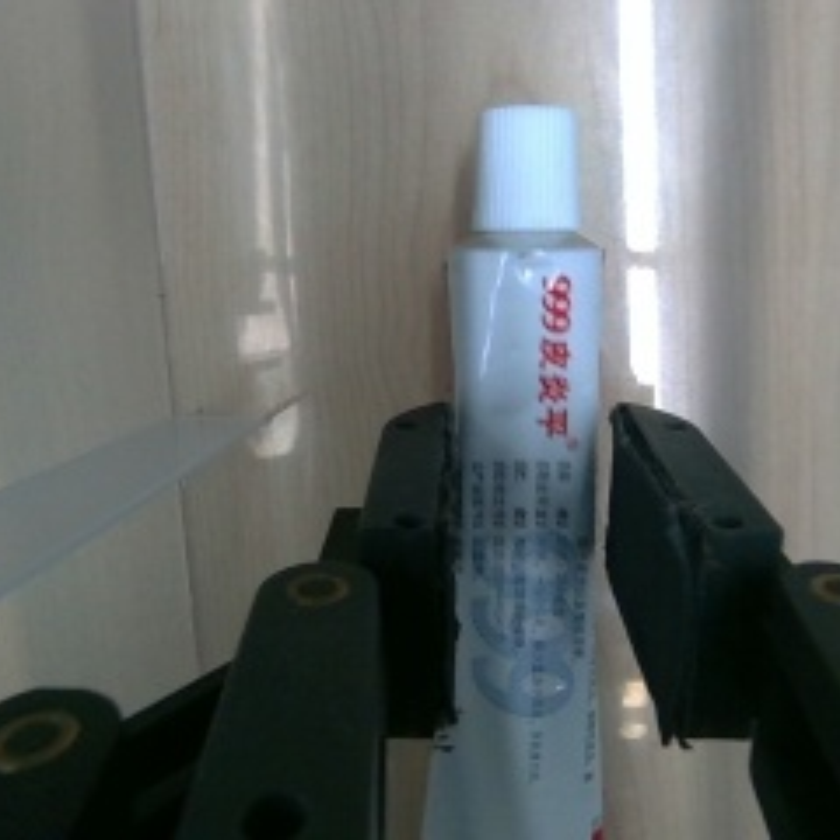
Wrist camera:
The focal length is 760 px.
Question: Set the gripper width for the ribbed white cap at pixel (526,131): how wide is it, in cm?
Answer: 1.1 cm

